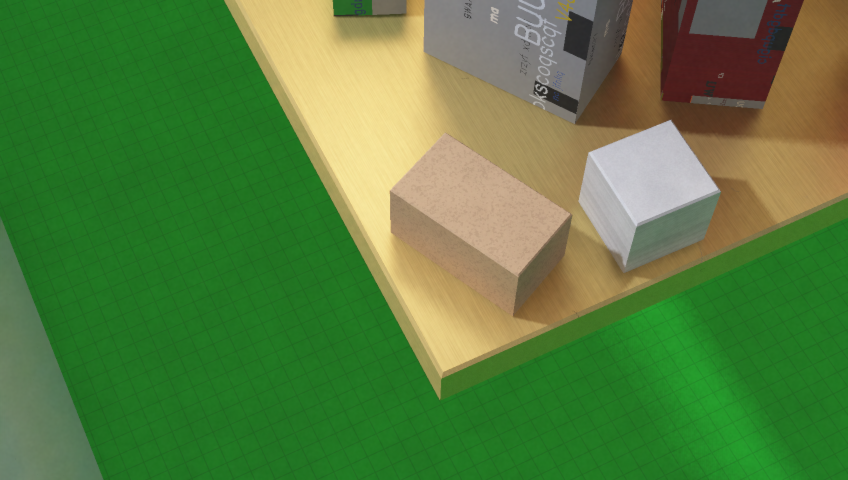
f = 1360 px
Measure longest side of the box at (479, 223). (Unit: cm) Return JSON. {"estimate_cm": 9}
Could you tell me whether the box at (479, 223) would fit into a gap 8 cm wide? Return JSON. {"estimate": true}
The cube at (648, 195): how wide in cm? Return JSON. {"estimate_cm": 6}
